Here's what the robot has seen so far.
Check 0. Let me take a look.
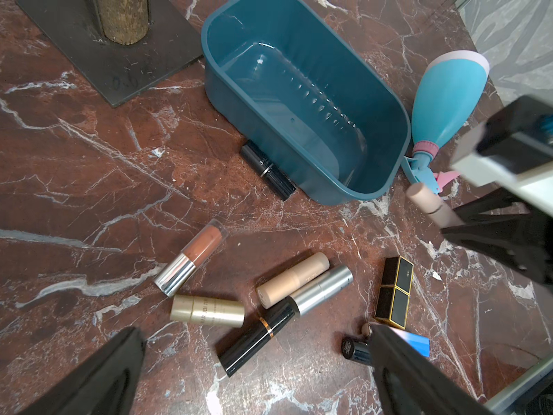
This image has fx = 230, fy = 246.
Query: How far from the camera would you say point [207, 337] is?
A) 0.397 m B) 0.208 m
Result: B)
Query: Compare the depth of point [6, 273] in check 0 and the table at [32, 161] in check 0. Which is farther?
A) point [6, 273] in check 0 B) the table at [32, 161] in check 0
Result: B)
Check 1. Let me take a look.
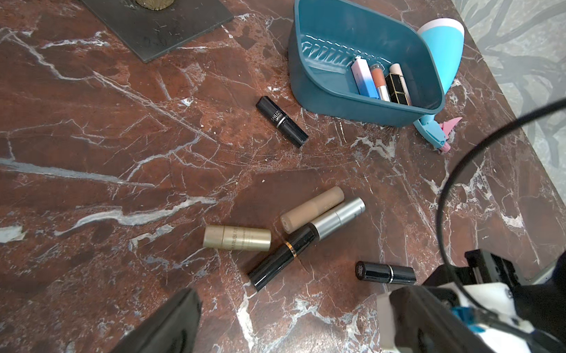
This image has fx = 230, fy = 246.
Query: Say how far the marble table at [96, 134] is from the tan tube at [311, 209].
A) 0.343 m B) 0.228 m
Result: B)
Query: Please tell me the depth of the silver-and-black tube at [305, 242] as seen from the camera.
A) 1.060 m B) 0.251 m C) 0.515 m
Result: B)
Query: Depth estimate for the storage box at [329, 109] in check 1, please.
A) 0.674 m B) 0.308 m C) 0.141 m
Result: B)
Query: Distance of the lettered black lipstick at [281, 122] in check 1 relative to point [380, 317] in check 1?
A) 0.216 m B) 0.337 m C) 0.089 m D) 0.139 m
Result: A)
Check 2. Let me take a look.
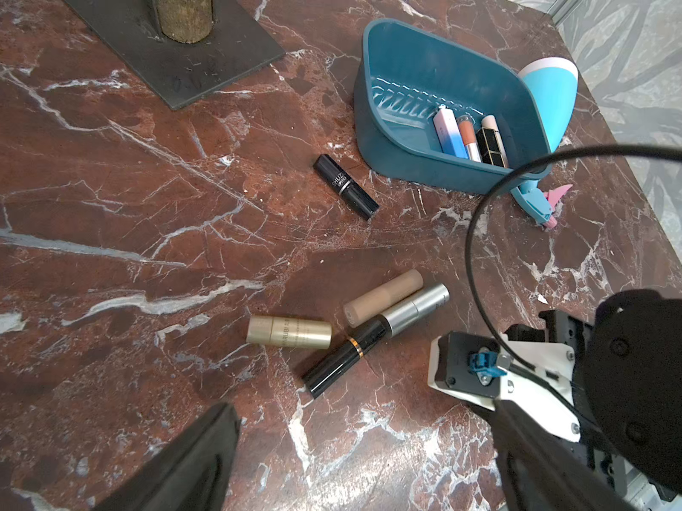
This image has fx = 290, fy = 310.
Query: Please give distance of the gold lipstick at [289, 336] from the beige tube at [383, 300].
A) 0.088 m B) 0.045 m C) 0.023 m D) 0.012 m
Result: A)
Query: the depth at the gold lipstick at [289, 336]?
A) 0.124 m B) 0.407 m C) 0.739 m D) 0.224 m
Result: D)
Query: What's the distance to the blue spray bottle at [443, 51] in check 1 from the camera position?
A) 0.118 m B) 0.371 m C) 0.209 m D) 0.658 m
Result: B)
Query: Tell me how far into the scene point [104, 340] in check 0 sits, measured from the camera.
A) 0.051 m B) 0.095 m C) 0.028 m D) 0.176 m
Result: D)
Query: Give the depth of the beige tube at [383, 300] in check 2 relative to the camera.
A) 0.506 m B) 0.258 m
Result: B)
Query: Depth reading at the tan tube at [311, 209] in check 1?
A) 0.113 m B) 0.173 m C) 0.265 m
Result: C)
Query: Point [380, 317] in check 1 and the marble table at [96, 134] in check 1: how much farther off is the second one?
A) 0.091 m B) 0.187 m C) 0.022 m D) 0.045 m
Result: A)
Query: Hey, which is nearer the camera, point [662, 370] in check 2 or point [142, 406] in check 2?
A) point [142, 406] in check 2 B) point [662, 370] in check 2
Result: B)
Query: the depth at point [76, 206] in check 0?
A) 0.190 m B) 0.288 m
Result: A)
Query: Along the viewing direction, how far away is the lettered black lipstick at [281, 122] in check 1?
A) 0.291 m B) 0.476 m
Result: A)
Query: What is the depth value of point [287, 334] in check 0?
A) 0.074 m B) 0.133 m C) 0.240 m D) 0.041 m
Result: C)
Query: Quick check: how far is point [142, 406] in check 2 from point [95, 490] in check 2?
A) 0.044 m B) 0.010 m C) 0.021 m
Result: A)
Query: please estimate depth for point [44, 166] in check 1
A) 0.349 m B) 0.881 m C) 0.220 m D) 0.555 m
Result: C)
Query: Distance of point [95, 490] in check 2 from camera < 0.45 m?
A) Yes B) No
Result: A)
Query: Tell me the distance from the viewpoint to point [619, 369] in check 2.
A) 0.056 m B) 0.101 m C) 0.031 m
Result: B)
